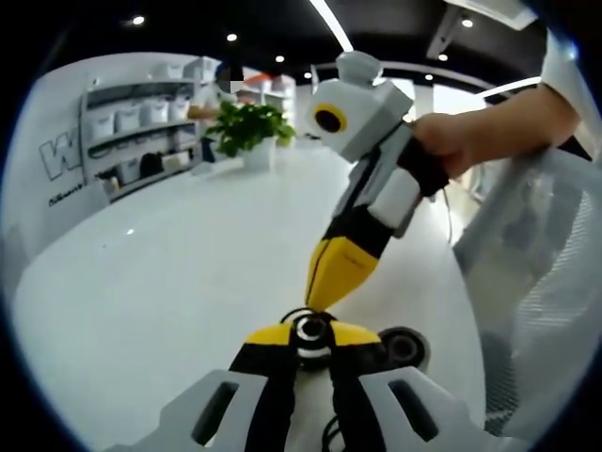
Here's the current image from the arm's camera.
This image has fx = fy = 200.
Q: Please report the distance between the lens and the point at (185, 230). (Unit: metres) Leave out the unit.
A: 0.304
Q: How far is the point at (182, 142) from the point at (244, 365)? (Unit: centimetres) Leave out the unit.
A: 303.9
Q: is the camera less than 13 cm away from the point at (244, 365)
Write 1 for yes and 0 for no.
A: 1
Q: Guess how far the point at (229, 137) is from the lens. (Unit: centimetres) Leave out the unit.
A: 66.6
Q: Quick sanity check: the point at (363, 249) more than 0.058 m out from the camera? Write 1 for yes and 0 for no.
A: 1
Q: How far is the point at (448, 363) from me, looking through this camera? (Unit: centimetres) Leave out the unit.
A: 9.4
